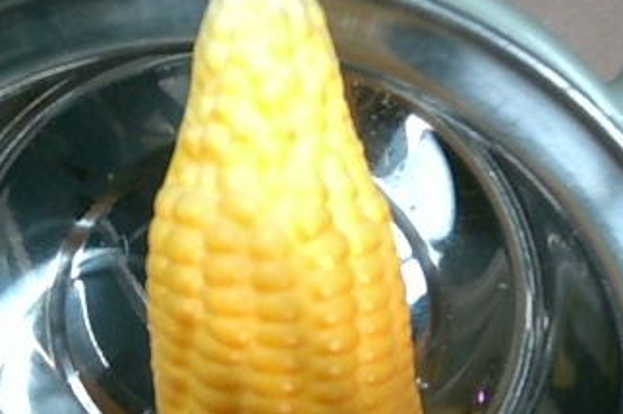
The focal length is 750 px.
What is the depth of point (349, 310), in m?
0.11
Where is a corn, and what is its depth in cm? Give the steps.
Pixel: (279, 318)
Endpoints: (153, 347), (409, 326)
Apparent span = sqrt((409 - 153)^2 + (347 - 326)^2) = 257 px
Physical span ≈ 4.0 cm
Depth = focal length * physical span / apparent span = 750 * 4.0 / 257 = 11.7 cm
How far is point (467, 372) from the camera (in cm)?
24.4
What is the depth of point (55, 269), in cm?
24.6
